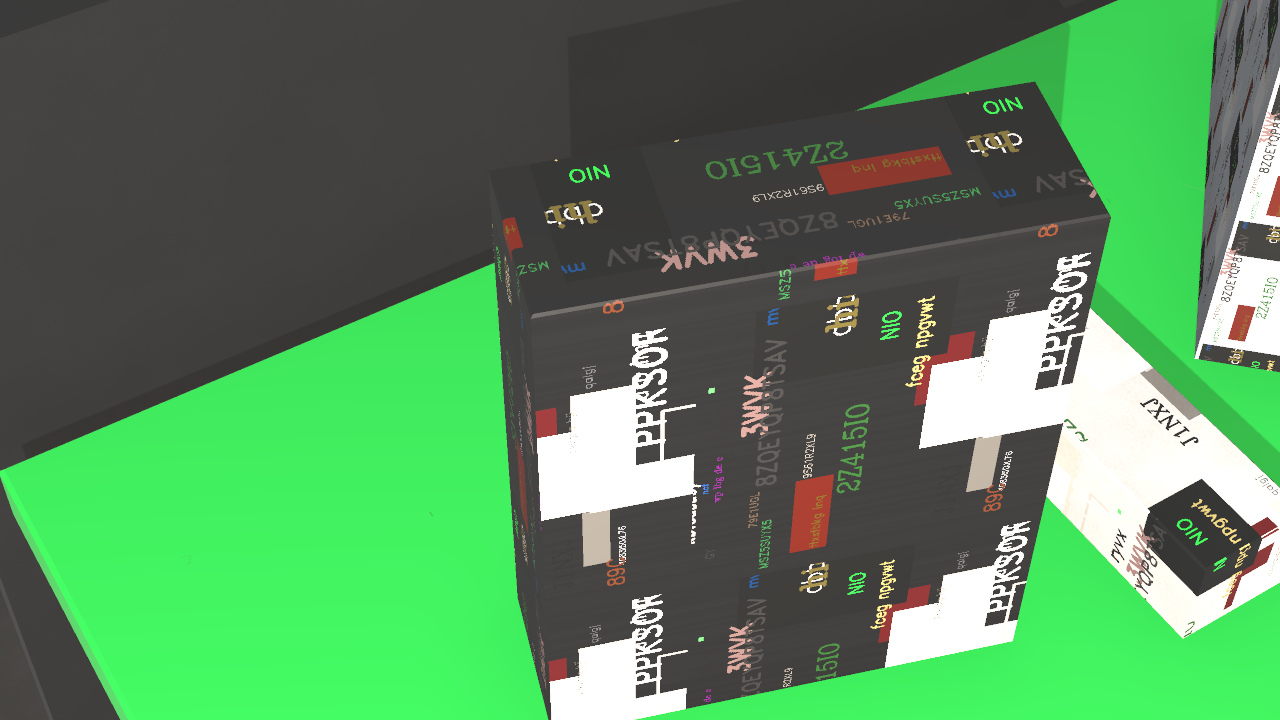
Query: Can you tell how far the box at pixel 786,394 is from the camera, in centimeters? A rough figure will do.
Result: 60 centimetres.
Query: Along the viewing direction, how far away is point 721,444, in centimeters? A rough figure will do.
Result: 61 centimetres.
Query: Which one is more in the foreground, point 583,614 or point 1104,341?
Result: Point 583,614.
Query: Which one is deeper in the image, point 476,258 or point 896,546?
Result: Point 476,258.
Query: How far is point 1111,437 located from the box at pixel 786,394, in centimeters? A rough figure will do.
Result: 18 centimetres.
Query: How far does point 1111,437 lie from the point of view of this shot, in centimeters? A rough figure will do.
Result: 74 centimetres.
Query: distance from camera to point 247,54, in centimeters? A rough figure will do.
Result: 75 centimetres.
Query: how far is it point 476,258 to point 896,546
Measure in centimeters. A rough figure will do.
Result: 29 centimetres.
